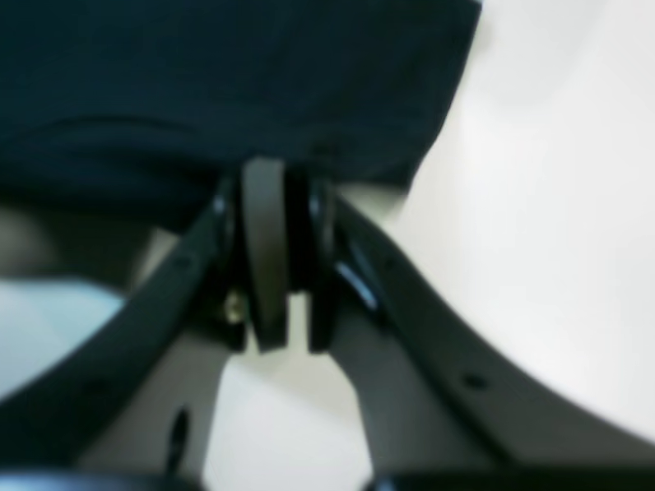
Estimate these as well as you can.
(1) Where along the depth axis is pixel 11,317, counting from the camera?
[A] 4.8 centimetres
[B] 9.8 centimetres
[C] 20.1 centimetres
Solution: C
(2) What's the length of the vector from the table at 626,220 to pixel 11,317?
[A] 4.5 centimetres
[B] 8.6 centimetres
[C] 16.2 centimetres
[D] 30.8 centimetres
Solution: D
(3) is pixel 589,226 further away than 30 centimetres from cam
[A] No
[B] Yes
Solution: A
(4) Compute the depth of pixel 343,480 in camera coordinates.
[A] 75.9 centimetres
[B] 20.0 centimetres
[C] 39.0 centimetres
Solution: B
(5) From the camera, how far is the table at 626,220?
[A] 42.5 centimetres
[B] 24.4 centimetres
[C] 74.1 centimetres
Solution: B
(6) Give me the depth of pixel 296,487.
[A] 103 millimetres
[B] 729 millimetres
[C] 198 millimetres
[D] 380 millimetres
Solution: C
